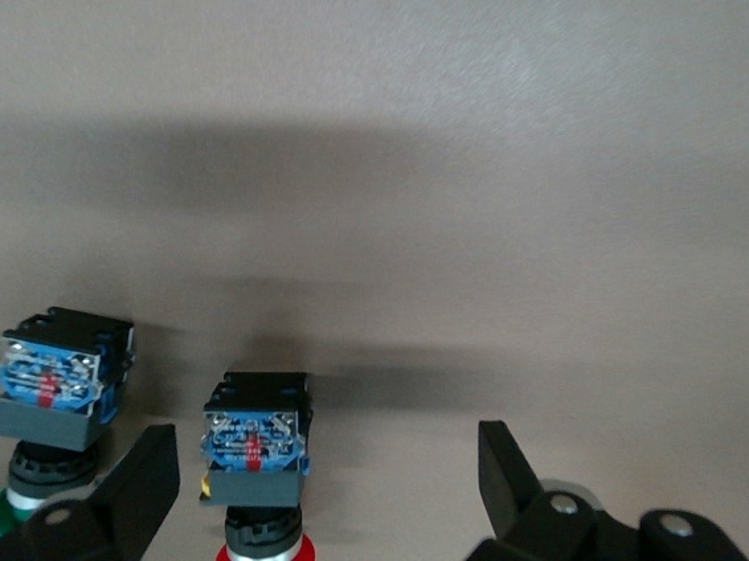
Operator: Need depth of the red button at (256, 439) from the camera. No need to be exact.
Robot: 18 cm.
Operator: How far must the arm move sideways so the gripper is aligned with the green-capped switch at (53, 390)? No need to be exact.
Robot: Left 9 cm.
Operator: Along the viewing direction, how far away is the green-capped switch at (53, 390)? No need to be exact.
Robot: 17 cm.
